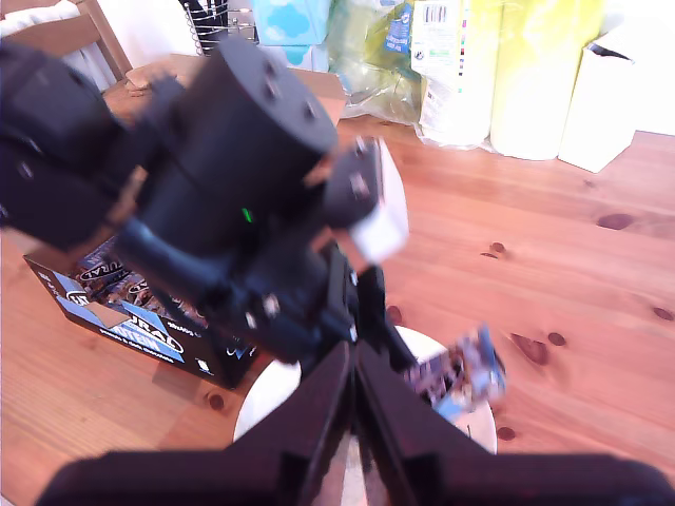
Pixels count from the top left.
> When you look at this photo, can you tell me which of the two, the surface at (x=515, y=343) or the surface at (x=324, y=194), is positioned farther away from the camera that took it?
Looks like the surface at (x=515, y=343).
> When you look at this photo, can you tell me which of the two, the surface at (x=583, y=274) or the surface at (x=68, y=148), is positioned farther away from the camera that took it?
Looks like the surface at (x=583, y=274).
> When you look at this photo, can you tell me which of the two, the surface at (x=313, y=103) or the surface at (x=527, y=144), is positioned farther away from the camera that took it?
Looks like the surface at (x=527, y=144).
